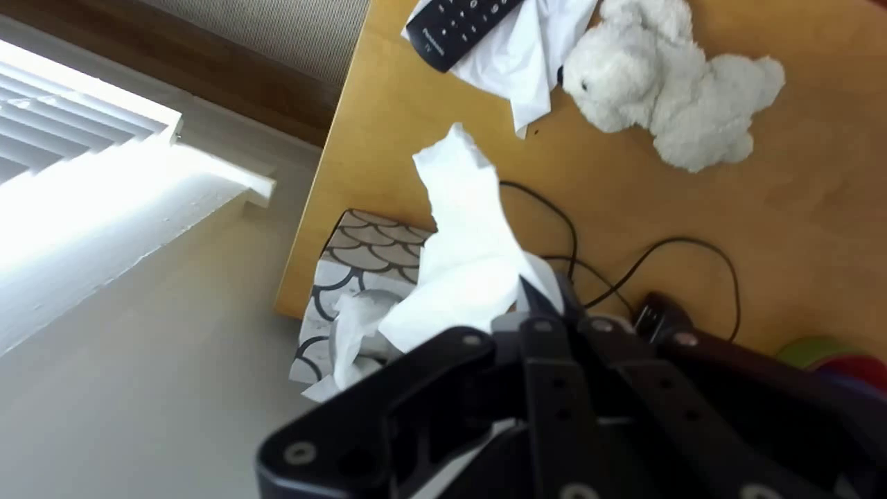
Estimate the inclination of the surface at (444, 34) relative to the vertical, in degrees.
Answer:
89 degrees
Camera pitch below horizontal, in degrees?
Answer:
68 degrees
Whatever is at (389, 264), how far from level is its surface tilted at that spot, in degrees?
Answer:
89 degrees
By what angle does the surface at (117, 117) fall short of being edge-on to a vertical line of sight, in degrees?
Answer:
1 degree
